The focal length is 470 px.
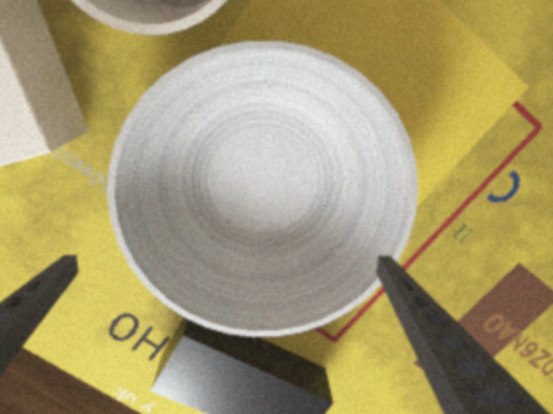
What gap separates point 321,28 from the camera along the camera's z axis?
22.7 cm

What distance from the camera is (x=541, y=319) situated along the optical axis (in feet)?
0.939

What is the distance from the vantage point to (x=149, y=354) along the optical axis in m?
0.282

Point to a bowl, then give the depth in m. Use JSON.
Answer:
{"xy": [262, 187], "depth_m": 0.247}

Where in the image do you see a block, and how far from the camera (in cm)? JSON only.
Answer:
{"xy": [245, 383], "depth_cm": 25.5}

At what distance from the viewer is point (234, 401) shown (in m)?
0.258

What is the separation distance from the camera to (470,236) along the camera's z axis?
26.6 centimetres

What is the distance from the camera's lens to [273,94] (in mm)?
225

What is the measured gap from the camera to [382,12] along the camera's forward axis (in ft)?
0.741

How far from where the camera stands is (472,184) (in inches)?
10.08
